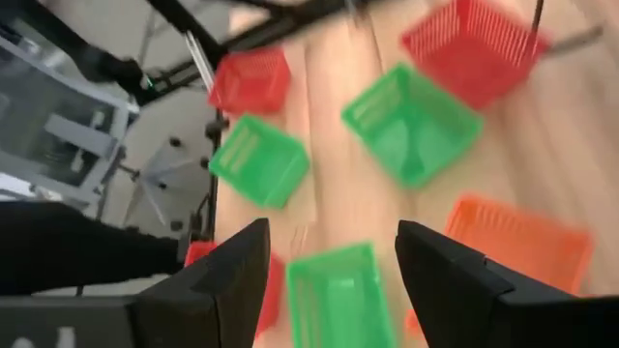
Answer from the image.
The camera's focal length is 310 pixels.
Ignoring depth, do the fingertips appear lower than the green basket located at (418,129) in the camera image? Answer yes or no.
Yes
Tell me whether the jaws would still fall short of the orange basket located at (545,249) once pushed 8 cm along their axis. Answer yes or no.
Yes
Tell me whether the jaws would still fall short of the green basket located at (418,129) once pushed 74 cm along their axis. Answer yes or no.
No
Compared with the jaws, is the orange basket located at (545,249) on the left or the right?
right
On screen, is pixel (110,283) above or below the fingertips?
Below
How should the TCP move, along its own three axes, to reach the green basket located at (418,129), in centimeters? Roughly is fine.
right by 15, down by 4, forward by 35
